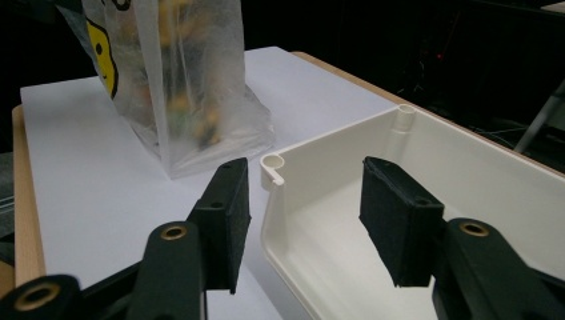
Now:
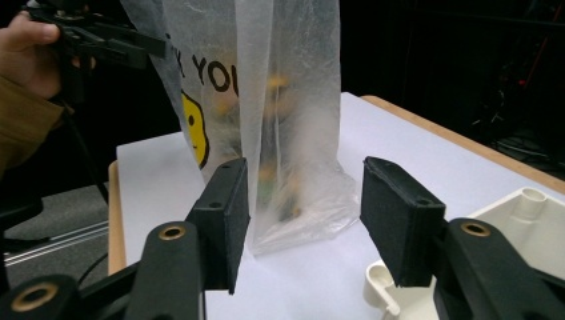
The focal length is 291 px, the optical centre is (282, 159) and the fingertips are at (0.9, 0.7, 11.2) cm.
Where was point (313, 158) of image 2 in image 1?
[223, 82]
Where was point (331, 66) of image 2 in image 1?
out of view
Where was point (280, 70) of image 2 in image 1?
out of view
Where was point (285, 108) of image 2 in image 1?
[188, 27]
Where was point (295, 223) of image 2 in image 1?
[212, 149]
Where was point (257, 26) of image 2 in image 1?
out of view
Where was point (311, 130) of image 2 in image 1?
[217, 52]
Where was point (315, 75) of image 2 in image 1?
out of view
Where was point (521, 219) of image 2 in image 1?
[398, 130]
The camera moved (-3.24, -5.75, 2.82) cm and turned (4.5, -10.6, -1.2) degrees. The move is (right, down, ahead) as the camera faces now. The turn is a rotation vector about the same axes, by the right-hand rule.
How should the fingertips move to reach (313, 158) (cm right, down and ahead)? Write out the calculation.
In image 1: (223, 82)
Lens distortion: small
Corrected for the turn = (223, 82) rotated by (-4.5, 10.6, 1.2) degrees = (280, 107)
Disparity in y = 107 − 158 = -51 px
Pixels from centre = 107 − 159 = -52 px
Depth = (focal length × move down − pixels from centre × move ahead) / disparity = (291 × (-5.75) − (-52) × 2.82) / (-51) = (-1673.25 − (-146.64)) / (-51) = -1526.61 / (-51) = 29.9 cm
Right of the camera ≈ 3.3 cm
Down from the camera ≈ -0.2 cm
Offset = (right, down, depth) − fingertips = (3.3, -0.2, 29.9) − (0.9, 0.7, 11.2) = (2.4, -0.9, 18.7) cm
Between the fingers? no
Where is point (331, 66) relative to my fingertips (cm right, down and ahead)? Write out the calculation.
In image 1: out of view, so can't triangulate
Depth by eye ≈ 24.3 cm
Right of the camera = (x − centre x) × depth / focal length = (331 − 282) × 24.3 / 291 = 4.1 cm
Down from the camera = (y − centre y) × depth / focal length = (66 − 159) × 24.3 / 291 = -7.8 cm
Offset = (right, down, depth) − fingertips = (4.1, -7.8, 24.3) − (0.9, 0.7, 11.2) = (3.2, -8.5, 13.1) cm
Between the fingers? no
